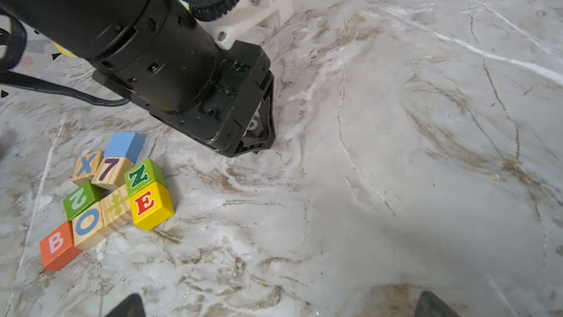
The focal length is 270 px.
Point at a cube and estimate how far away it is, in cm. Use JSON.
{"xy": [127, 142], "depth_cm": 29.5}
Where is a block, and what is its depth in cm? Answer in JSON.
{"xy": [59, 250], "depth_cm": 24.5}
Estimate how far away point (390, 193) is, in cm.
21.2
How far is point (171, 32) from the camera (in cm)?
14.0
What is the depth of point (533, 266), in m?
0.17
